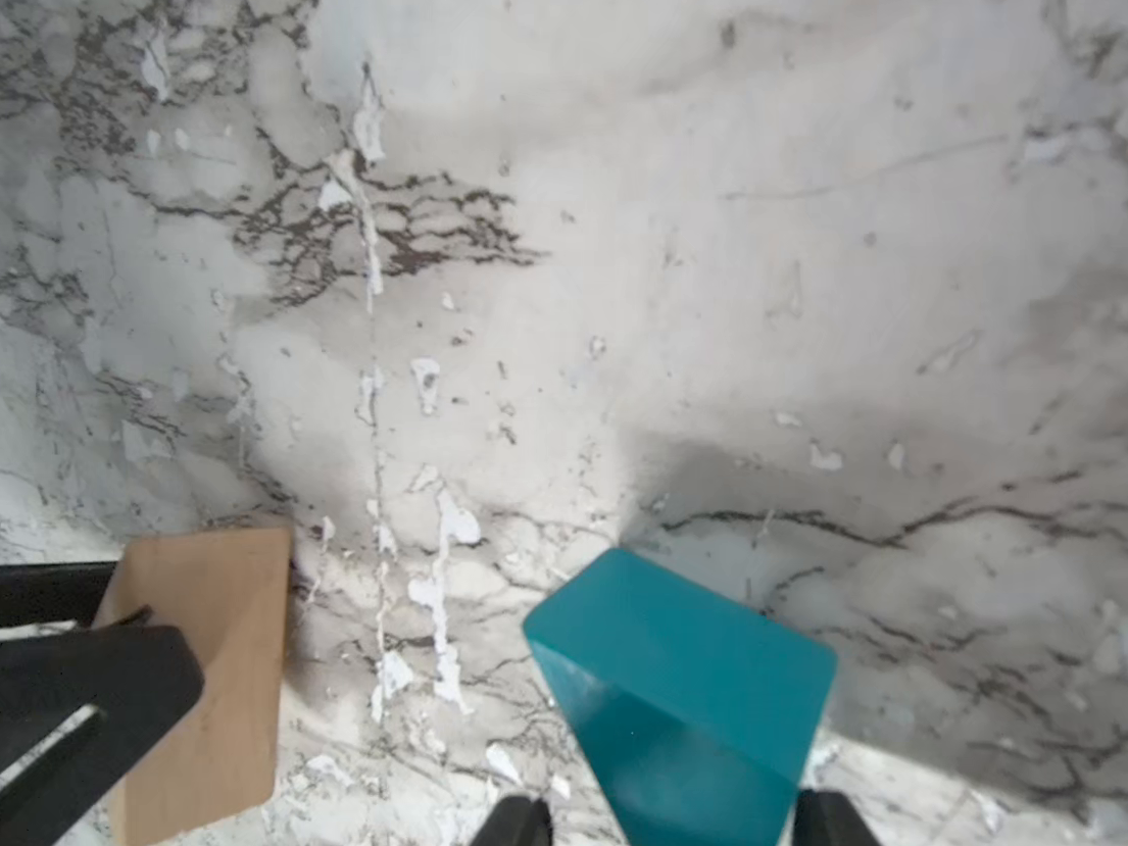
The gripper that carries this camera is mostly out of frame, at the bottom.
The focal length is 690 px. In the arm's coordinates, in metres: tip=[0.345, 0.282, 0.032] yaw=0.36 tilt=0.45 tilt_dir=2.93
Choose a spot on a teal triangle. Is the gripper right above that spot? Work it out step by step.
Teal triangle: pixel (675, 724)
Spot straight below the gripper: (657, 842)
Error right in the image ≈ 0.004 m
Error up in the image ≈ 0.021 m
Image right, in the arm's axes = (cos(yaw), sin(yaw)) = (cos(0.36), sin(0.36)) = (0.936, 0.352)
Image up, in the arm's axes = (-sin(yaw), cos(yaw)) = (-0.352, 0.936)
Move = error right * image right + error up * image up = 0.004 * (0.936, 0.352) + 0.021 * (-0.352, 0.936) = (-0.004, 0.021) m
New position = tip + move = (0.345, 0.282) + (-0.004, 0.021) = (0.341, 0.303) m
Length of the move = sqrt((-0.004)^2 + 0.021^2) = 0.021 m
Lined up (within 0.02 m)? 0.021 >= 0.02, so no
